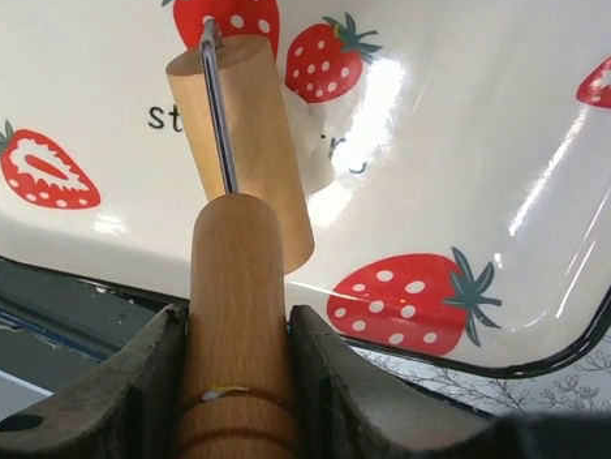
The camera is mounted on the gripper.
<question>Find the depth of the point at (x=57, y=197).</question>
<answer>Roughly 30.4 cm from the viewpoint.</answer>
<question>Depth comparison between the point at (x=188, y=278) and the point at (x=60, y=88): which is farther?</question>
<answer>The point at (x=188, y=278) is further.</answer>
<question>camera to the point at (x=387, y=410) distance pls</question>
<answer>8.1 cm or so.</answer>
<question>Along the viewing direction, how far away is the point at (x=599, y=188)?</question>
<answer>I'd say 25.7 cm.</answer>
